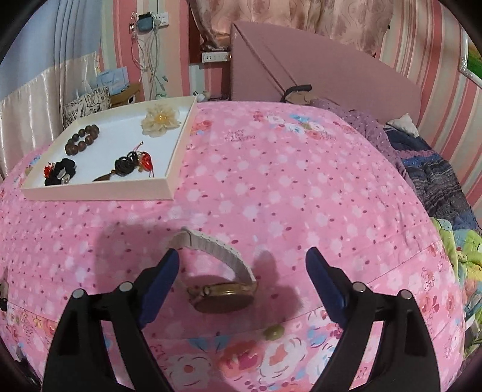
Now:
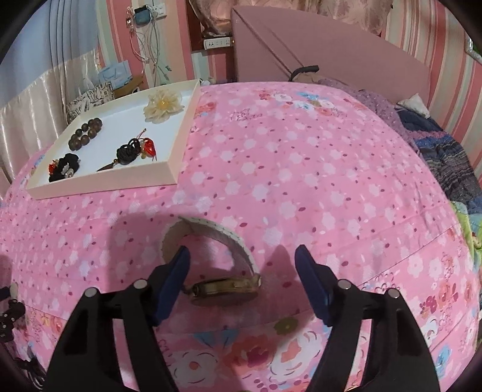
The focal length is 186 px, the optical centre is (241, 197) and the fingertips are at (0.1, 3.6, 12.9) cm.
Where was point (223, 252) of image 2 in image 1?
[216, 265]
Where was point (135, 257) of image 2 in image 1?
[133, 267]
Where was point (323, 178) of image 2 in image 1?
[310, 201]
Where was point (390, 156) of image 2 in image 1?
[374, 178]
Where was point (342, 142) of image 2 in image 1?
[329, 165]
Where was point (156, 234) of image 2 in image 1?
[153, 246]
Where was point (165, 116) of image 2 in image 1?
[162, 131]
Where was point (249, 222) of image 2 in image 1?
[240, 240]
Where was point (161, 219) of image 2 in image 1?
[158, 232]
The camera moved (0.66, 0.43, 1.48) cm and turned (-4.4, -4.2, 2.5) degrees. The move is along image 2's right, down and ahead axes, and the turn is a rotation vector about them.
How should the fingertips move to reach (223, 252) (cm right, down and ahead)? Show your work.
Same point in image 1: (216, 265)
Lens distortion: small
Without the rotation = (216, 265) rotated by (4.4, 4.2, -2.5) degrees = (233, 250)
Disparity in x = 233 - 223 = 10 px
Pixels from centre = 233 - 241 = -8 px
Depth = (focal length * move right - pixels from centre * move ahead) / disparity = (186 * 0.66 - (-8) * 1.48) / 10 = (122.76 - (-11.84)) / 10 = 134.6 / 10 = 13.5 cm
Right of the camera = (x - centre x) * depth / focal length = (223 - 241) * 13.5 / 186 = -1.3 cm
Down from the camera = (y - centre y) * depth / focal length = (252 - 197) * 13.5 / 186 = 4.0 cm
From the fingertips = (right, down, depth) - fingertips = (-1.3, 4.0, 13.5) - (0.1, 3.6, 12.9) = (-1.4, 0.4, 0.6) cm
Between the fingers? yes
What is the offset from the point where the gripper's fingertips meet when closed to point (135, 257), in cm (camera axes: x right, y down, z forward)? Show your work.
Same point in image 1: (133, 267)
Lens distortion: too large to triangulate
Depth by eye ~ 13.6 cm
Right of the camera ~ -9.1 cm
Down from the camera ~ 5.2 cm
From the fingertips = (right, down, depth) - fingertips = (-9.1, 5.2, 13.6) - (0.1, 3.6, 12.9) = (-9.2, 1.6, 0.7) cm
Between the fingers? no
